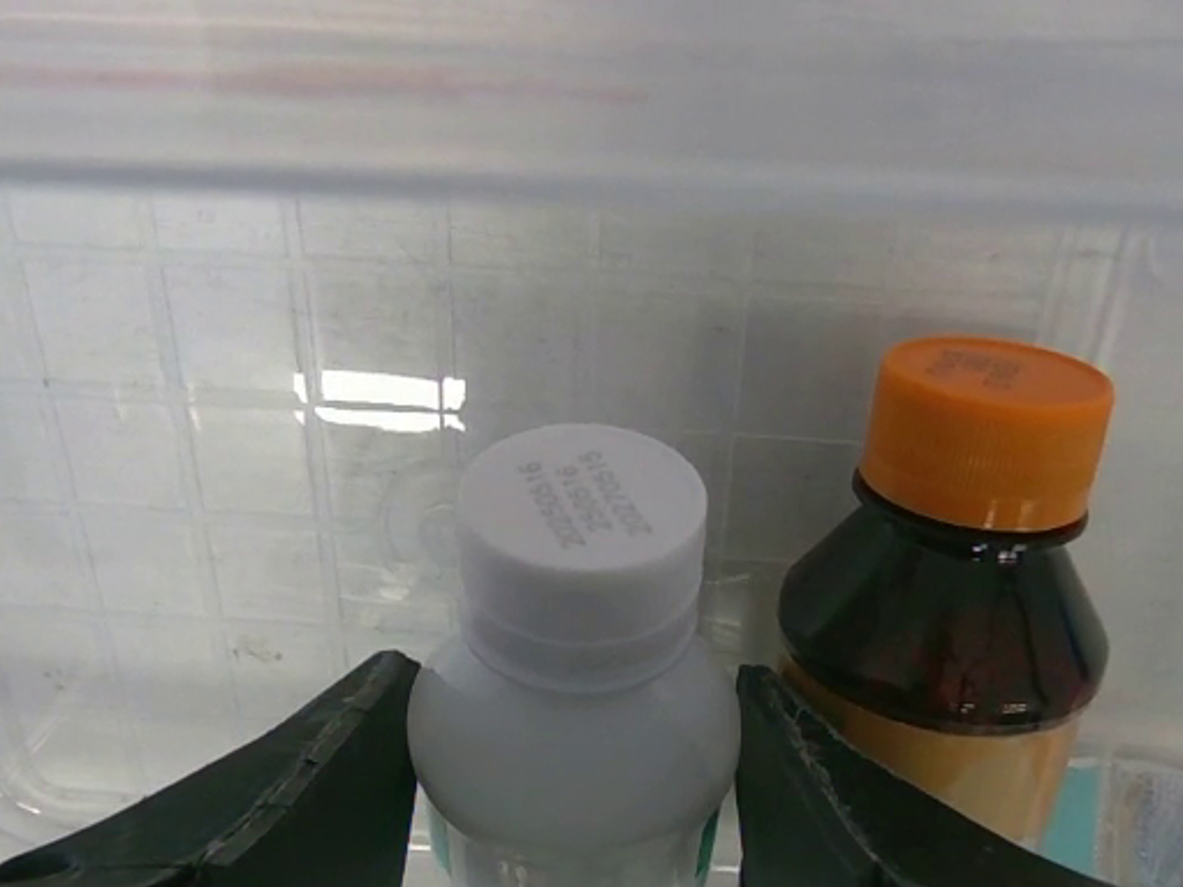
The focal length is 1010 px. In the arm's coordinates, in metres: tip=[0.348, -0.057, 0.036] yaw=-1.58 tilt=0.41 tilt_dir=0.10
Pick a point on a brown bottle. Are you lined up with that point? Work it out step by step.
Brown bottle: at (938, 624)
Going straight down, the gripper lands at: (575, 682)
Gap right in the picture: about 0.048 m
Gap up in the picture: about 0.019 m
Picture right, in the arm's axes = (cos(yaw), sin(yaw)) = (cos(-1.58), sin(-1.58)) = (-0.009, -1.000)
Picture up, in the arm's axes = (-sin(yaw), cos(yaw)) = (1.000, -0.009)
Move = gap right * picture right + gap up * picture up = 0.048 * (-0.009, -1.000) + 0.019 * (1.000, -0.009) = (0.019, -0.048) m
New position = tip + move = (0.348, -0.057) + (0.019, -0.048) = (0.367, -0.105) m
Length of the move = sqrt(0.019^2 + (-0.048)^2) = 0.052 m
Lined up (within 0.02 m)? 0.052 >= 0.02, so no
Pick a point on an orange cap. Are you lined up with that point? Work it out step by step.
Orange cap: at (994, 406)
Going straight down, the gripper lands at: (575, 682)
Gap right in the picture: about 0.051 m
Gap up in the picture: about 0.047 m
Picture right, in the arm's axes = (cos(yaw), sin(yaw)) = (cos(-1.58), sin(-1.58)) = (-0.009, -1.000)
Picture up, in the arm's axes = (-sin(yaw), cos(yaw)) = (1.000, -0.009)
Move = gap right * picture right + gap up * picture up = 0.051 * (-0.009, -1.000) + 0.047 * (1.000, -0.009) = (0.047, -0.051) m
New position = tip + move = (0.348, -0.057) + (0.047, -0.051) = (0.395, -0.108) m
Length of the move = sqrt(0.047^2 + (-0.051)^2) = 0.069 m
Lined up (within 0.02 m)? 0.069 >= 0.02, so no
